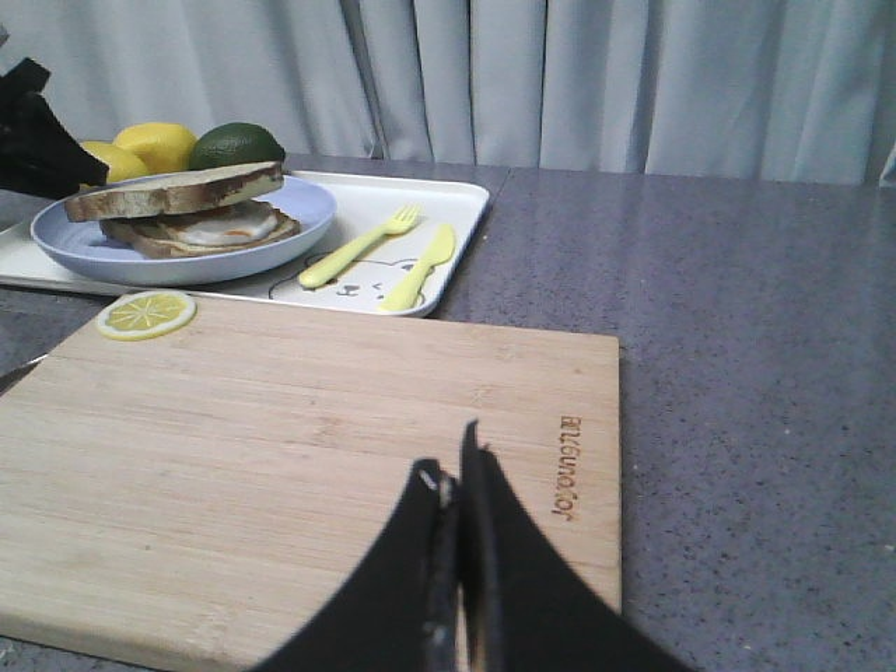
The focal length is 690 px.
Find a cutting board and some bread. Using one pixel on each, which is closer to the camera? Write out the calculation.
Cutting board: pixel (203, 475), depth: about 32.0 cm
Bread: pixel (193, 189), depth: about 48.1 cm
Compare the depths: 32.0 < 48.1
Closer: cutting board
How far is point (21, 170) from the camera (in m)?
0.536
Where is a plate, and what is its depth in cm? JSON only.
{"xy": [94, 262], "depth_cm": 47.2}
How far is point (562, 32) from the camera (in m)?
0.675
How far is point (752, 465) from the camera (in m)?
0.343
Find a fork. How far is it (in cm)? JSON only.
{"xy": [315, 276], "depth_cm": 51.1}
